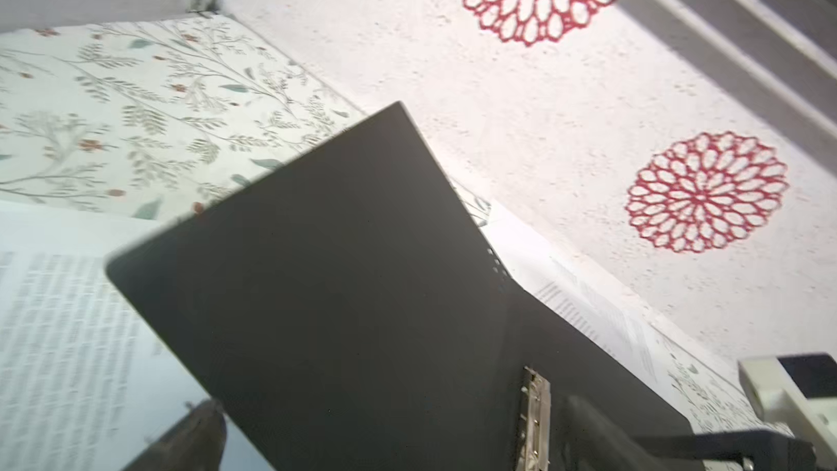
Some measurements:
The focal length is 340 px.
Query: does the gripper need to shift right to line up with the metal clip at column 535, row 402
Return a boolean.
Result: True
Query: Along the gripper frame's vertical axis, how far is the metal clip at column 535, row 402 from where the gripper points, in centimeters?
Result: The gripper should go 17.9 cm down.
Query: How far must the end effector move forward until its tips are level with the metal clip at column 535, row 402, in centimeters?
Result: Still 13.9 cm.
